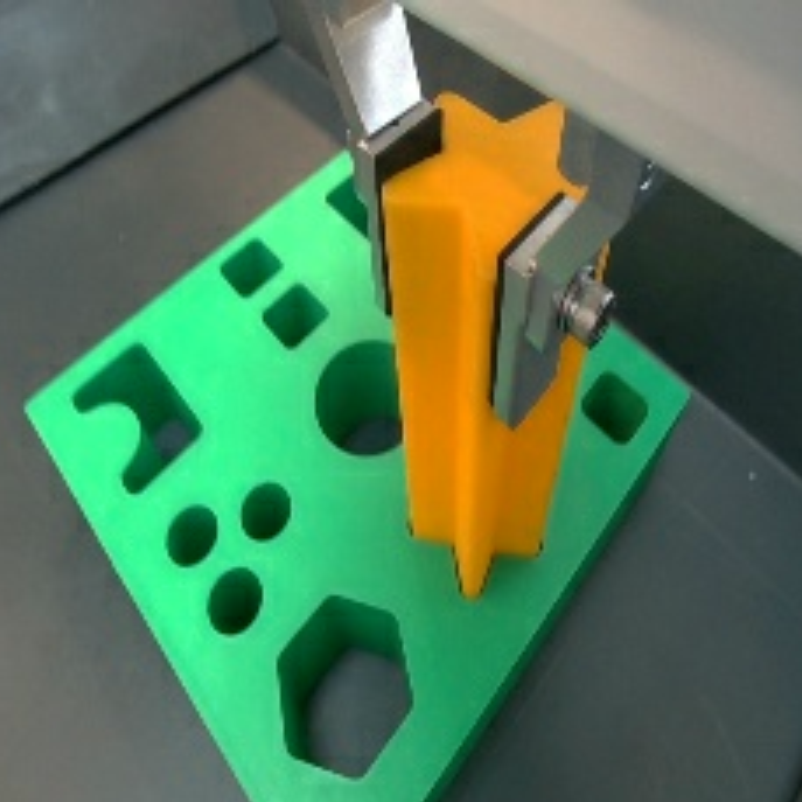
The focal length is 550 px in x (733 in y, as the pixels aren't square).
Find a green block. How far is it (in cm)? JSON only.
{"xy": [222, 443], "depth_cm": 25.0}
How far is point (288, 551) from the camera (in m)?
0.23
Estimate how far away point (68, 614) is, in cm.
26.6
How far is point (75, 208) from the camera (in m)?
0.39
